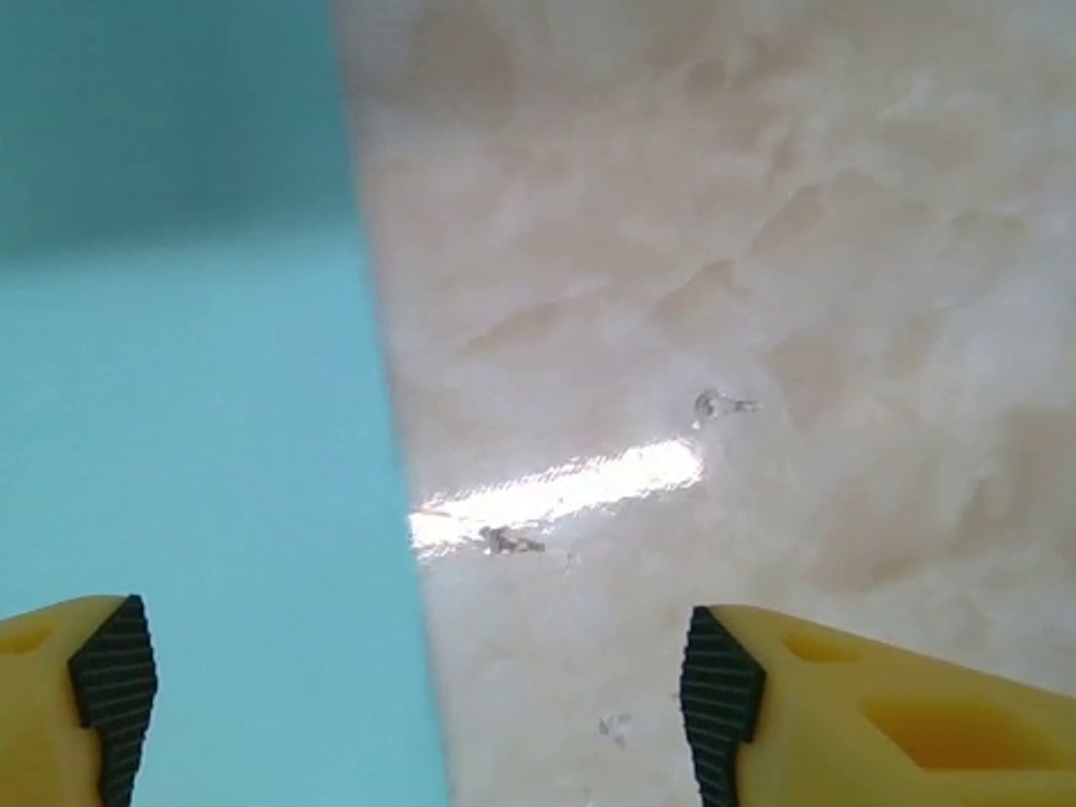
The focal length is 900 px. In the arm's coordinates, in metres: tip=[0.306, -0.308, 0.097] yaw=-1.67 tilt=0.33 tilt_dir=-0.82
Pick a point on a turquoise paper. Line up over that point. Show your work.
Turquoise paper: at (33, 194)
Going straight down, the gripper lands at: (322, 406)
Gap right in the picture: about -0.050 m
Gap up in the picture: about 0.041 m
Picture right, in the arm's axes = (cos(yaw), sin(yaw)) = (cos(-1.67), sin(-1.67)) = (-0.099, -0.995)
Picture up, in the arm's axes = (-sin(yaw), cos(yaw)) = (0.995, -0.099)
Move = gap right * picture right + gap up * picture up = -0.050 * (-0.099, -0.995) + 0.041 * (0.995, -0.099) = (0.046, 0.046) m
New position = tip + move = (0.306, -0.308) + (0.046, 0.046) = (0.352, -0.262) m
Distance to move = sqrt(0.046^2 + 0.046^2) = 0.065 m
Lined up already (within 0.02 m)? 0.065 >= 0.02, so no
